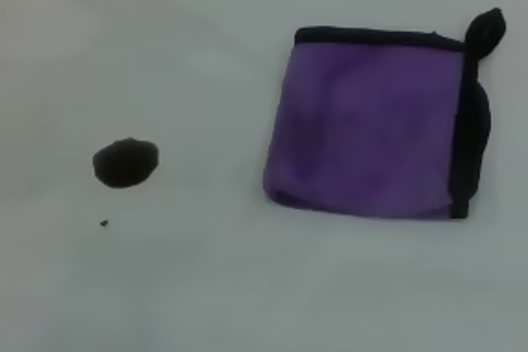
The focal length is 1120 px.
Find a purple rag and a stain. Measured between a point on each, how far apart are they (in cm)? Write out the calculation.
Purple rag: pixel (384, 125), depth ≈ 59.9 cm
Stain: pixel (125, 163), depth ≈ 60.9 cm
Gap in the image plane ≈ 14.1 cm
Depth gap = 60.9 − 59.9 = 1.0 cm
Straight-line distance = √(gap in the image plane² + depth gap²) = √(14.1² + 1.0²) = 14.1 cm
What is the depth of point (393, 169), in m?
0.584
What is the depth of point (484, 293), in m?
0.548
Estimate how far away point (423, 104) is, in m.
0.603
